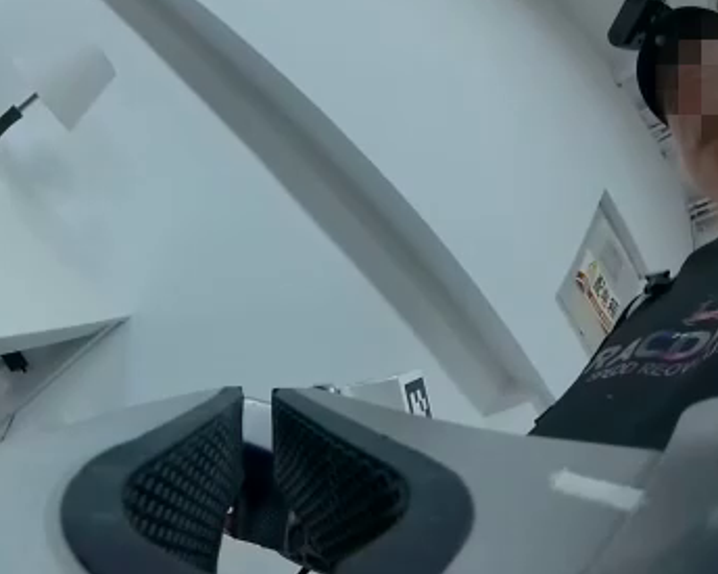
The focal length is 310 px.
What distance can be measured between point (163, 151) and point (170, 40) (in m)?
0.42

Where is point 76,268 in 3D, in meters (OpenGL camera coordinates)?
(-0.633, 0.021, -0.529)

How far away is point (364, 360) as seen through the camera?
88.7 centimetres

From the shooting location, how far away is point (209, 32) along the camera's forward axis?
0.68 m

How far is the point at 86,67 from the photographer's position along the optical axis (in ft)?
1.21

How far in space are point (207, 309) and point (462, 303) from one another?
70.8 cm

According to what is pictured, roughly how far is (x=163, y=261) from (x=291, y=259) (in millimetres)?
337

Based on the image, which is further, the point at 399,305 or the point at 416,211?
the point at 399,305

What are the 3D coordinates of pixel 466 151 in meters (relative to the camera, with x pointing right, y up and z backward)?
(0.308, 0.355, -0.841)

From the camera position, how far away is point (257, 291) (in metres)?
0.78

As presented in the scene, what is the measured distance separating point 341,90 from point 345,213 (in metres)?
0.33

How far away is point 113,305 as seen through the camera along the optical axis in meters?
0.61

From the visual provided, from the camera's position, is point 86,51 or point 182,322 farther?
point 182,322

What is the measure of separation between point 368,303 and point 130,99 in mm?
926

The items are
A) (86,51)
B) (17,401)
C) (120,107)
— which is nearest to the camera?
(86,51)

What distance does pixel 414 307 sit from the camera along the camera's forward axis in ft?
3.12

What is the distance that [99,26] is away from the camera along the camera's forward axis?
1.926ft

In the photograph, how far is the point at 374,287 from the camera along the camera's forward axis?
0.91 meters

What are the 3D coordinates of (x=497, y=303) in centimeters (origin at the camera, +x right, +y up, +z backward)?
(36.3, -4.9, -85.8)

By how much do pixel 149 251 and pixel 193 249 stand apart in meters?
0.12

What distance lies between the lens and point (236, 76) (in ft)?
2.54

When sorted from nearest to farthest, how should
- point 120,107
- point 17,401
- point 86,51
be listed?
point 86,51 → point 17,401 → point 120,107
